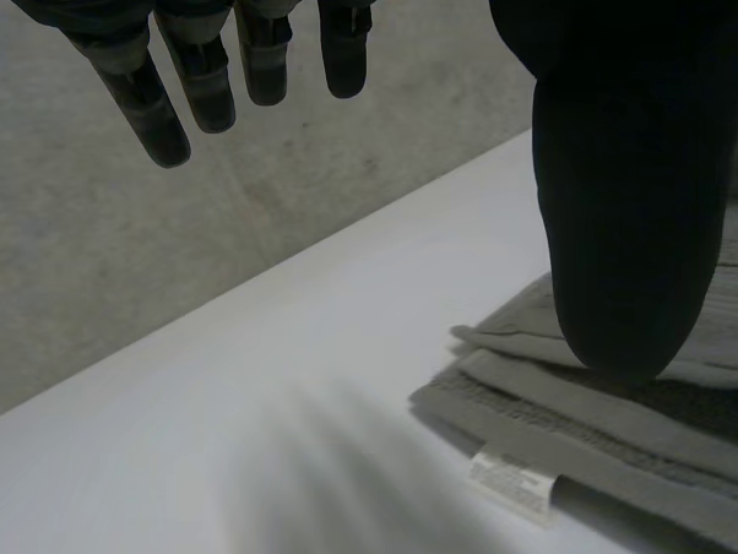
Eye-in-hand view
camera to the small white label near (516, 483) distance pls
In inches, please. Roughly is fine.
12 inches.
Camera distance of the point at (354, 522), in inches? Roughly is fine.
13 inches.
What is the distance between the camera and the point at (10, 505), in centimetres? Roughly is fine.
42 centimetres.
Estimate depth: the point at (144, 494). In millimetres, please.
385 millimetres.
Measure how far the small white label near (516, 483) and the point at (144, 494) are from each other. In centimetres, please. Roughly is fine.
29 centimetres.
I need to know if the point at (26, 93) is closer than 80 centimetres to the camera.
Yes.
